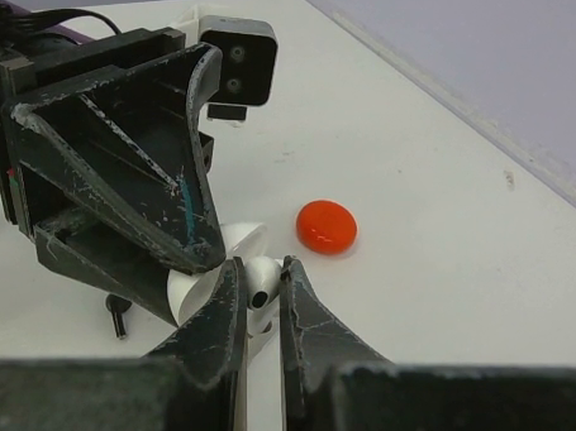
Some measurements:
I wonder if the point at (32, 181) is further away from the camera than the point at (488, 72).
No.

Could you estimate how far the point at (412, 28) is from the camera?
Around 61 cm.

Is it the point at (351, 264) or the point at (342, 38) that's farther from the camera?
The point at (342, 38).

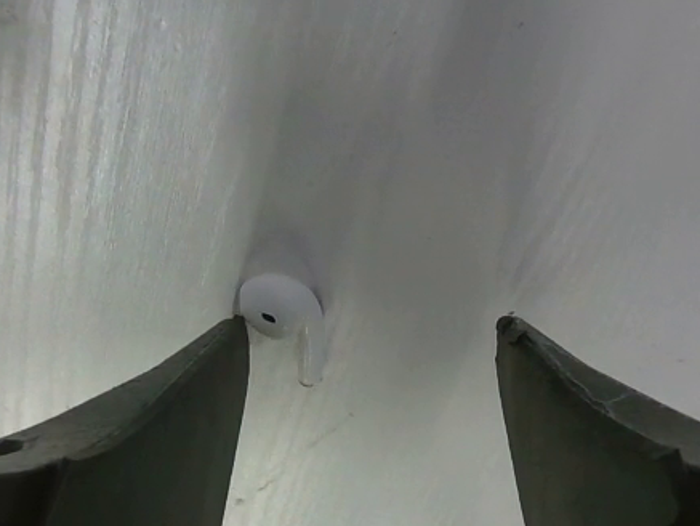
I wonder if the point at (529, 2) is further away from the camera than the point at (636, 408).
Yes.

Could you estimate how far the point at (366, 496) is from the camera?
Around 18 cm.

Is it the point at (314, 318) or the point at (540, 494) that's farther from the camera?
The point at (314, 318).

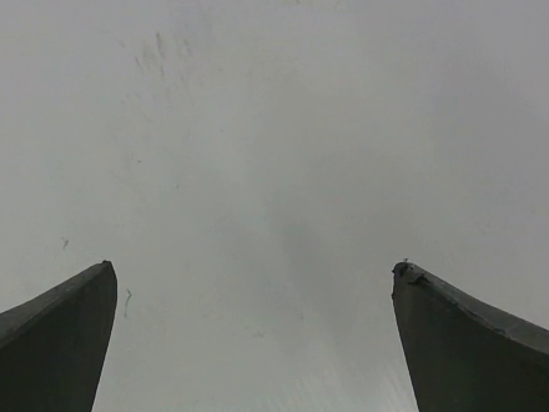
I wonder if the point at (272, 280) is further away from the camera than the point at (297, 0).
No.

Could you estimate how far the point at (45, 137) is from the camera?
Around 33 cm.

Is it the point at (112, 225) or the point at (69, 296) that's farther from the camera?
The point at (112, 225).

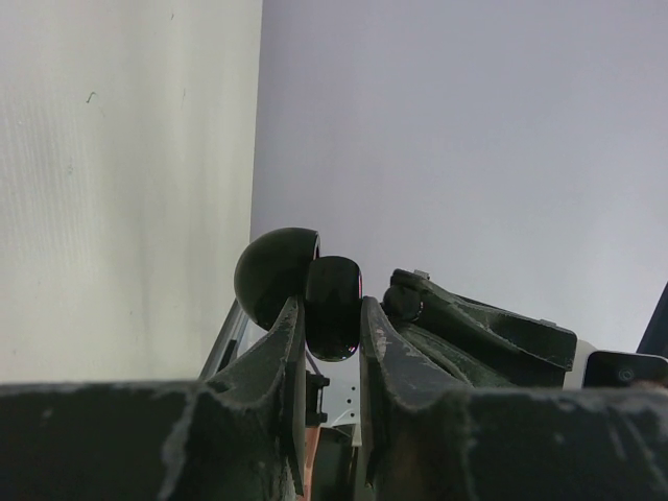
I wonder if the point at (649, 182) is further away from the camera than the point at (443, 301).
Yes.

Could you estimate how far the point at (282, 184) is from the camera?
Around 78 cm.

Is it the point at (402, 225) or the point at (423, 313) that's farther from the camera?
The point at (402, 225).

